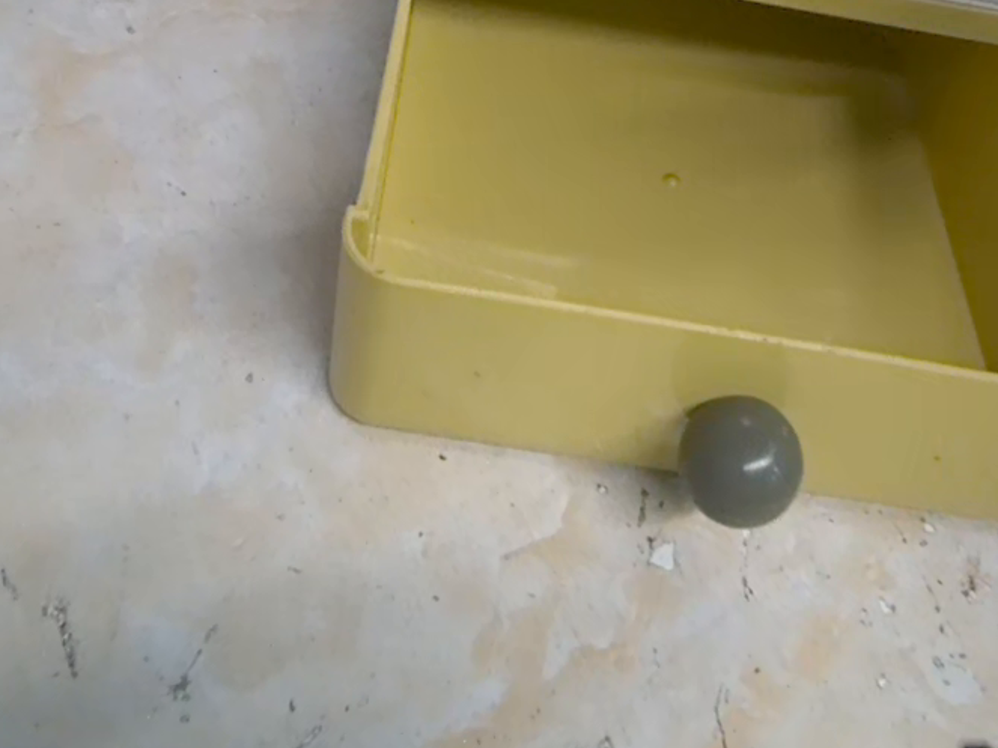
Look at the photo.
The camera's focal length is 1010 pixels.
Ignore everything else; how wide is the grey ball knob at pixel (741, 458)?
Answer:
I'd estimate 27 millimeters.
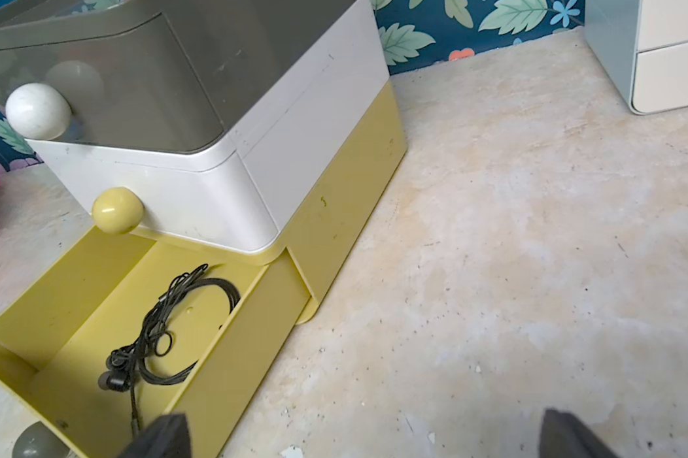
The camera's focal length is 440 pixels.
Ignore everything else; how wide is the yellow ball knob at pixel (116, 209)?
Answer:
I'd estimate 29 millimeters.
